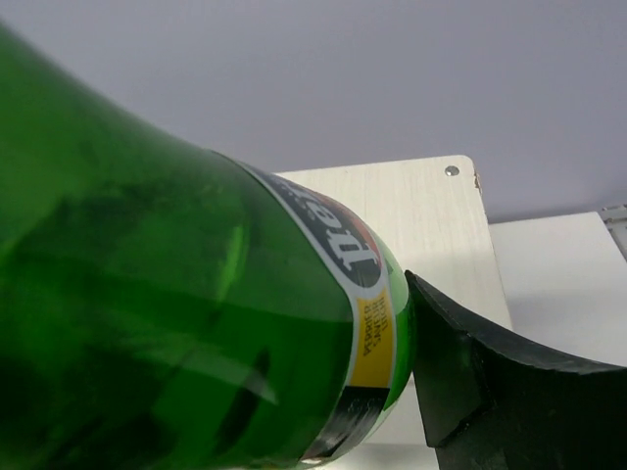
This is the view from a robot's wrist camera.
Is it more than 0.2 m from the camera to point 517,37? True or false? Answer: true
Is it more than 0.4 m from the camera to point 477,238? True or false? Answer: false
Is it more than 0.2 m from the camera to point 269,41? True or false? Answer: true
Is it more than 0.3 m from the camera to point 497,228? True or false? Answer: true
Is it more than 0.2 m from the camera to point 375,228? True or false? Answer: true
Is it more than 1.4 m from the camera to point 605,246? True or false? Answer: false
